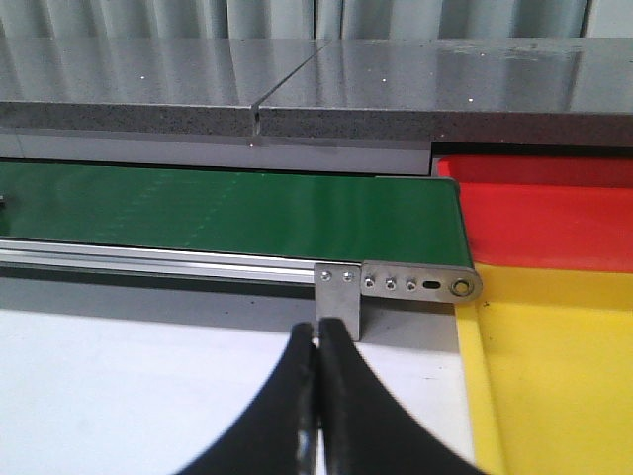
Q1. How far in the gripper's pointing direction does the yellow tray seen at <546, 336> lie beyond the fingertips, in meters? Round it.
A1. 0.22 meters

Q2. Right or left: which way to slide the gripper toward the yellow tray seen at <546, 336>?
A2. right

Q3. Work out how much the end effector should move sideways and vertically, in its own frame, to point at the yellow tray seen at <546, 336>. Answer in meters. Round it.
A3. 0.17 meters right / 0.13 meters down

